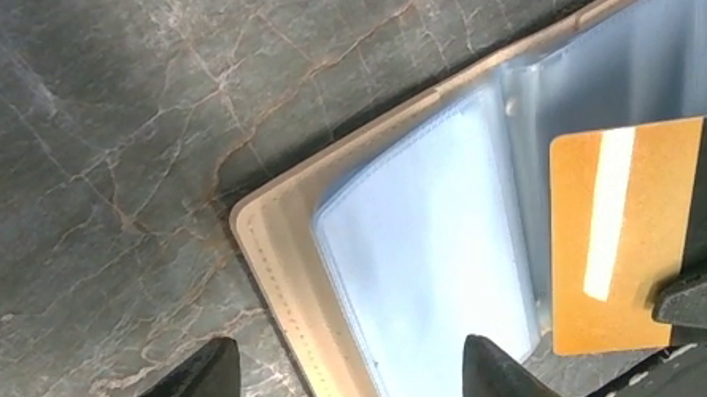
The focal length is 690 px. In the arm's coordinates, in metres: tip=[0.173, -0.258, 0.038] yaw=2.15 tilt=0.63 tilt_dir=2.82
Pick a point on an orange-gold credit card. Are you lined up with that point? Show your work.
Orange-gold credit card: at (656, 185)
Spot straight below the gripper: (289, 291)
Gap right in the picture: about 0.087 m
Gap up in the picture: about 0.022 m
Picture right, in the arm's axes = (cos(yaw), sin(yaw)) = (cos(2.15), sin(2.15)) = (-0.547, 0.837)
Picture up, in the arm's axes = (-sin(yaw), cos(yaw)) = (-0.837, -0.547)
Move = gap right * picture right + gap up * picture up = 0.087 * (-0.547, 0.837) + 0.022 * (-0.837, -0.547) = (-0.066, 0.061) m
Goal = tip + move = (0.173, -0.258) + (-0.066, 0.061) = (0.107, -0.197) m
Length of the move = sqrt((-0.066)^2 + 0.061^2) = 0.090 m
Lined up (within 0.02 m)? 0.090 >= 0.02, so no
